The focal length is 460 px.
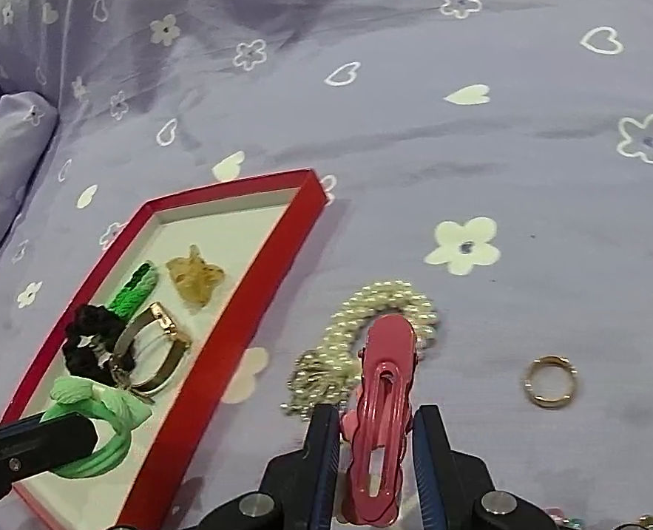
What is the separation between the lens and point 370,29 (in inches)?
17.19

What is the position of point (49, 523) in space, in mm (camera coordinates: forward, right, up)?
(200, -170, -146)

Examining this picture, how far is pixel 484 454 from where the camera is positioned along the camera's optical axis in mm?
163

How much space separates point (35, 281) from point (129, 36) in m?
0.35

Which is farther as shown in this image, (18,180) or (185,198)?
(18,180)

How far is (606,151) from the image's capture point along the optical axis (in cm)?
24.0

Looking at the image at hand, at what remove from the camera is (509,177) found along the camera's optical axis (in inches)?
10.27

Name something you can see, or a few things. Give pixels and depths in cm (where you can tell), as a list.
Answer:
- pink hair clip (381,430): 11.6 cm
- green hair tie (96,404)
- ring (551,380)

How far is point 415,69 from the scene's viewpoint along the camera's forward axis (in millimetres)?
377

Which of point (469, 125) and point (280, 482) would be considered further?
point (469, 125)

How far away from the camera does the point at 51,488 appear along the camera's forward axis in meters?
0.25

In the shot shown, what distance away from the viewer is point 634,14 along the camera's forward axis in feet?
0.99

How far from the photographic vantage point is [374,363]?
0.419ft

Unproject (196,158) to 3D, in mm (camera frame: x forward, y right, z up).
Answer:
(478, -144, 118)

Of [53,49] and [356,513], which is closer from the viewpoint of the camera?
[356,513]

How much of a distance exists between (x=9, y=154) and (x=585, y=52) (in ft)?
2.74

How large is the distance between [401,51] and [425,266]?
25.8 centimetres

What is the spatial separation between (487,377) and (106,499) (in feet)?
0.75
